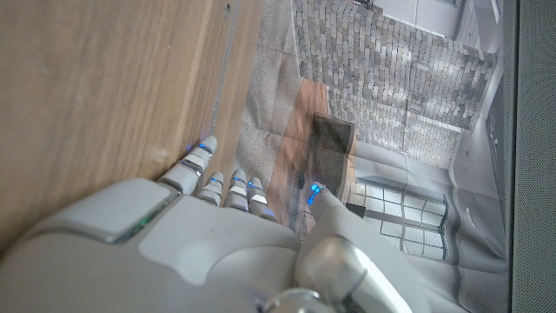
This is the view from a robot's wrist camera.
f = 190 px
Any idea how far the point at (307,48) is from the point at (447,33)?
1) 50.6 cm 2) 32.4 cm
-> 1)
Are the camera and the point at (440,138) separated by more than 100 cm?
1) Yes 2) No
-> 2)
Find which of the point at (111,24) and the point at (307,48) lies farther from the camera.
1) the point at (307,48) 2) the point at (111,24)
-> 1)
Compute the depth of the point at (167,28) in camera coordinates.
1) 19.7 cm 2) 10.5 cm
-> 2)
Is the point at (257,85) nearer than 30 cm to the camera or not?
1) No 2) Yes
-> 1)
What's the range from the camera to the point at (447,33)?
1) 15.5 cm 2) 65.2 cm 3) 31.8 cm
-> 2)
